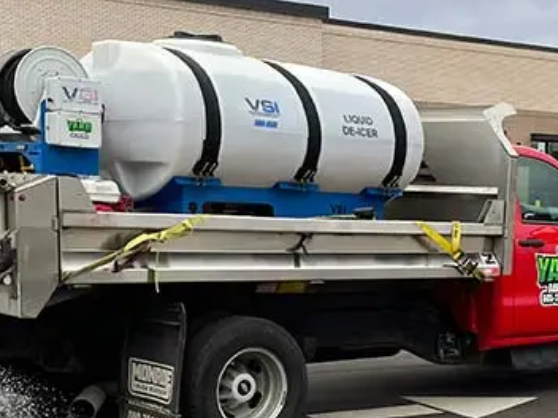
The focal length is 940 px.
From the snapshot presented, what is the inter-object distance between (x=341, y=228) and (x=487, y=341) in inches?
67.6

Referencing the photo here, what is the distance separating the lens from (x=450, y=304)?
664cm

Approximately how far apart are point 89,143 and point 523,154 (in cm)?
313

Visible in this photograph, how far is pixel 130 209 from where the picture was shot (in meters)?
5.76

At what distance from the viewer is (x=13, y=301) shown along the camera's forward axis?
4633mm

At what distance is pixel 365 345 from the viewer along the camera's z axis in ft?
21.0

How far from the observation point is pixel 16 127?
5853 millimetres

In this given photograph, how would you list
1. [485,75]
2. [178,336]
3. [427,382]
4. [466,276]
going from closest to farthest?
[178,336], [466,276], [427,382], [485,75]

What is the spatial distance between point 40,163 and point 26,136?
1.11 feet

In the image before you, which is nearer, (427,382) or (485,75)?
(427,382)

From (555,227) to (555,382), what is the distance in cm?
178

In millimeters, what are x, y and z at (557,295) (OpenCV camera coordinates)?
(2074, 653, 6819)

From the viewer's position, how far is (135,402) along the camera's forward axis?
537cm

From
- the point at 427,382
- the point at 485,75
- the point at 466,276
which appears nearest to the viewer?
the point at 466,276

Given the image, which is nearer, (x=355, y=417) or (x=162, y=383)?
(x=162, y=383)

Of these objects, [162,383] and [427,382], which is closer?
[162,383]

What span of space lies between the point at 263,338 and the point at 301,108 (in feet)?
4.80

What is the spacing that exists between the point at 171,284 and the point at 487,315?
2.40 meters

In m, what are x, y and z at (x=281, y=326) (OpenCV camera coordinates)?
(0.02, 0.71, 5.76)

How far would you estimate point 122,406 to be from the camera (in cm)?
547

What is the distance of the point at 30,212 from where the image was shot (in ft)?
15.0

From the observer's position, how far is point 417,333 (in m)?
6.56

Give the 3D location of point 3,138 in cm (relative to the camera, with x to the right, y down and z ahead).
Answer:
(-158, -42, 579)
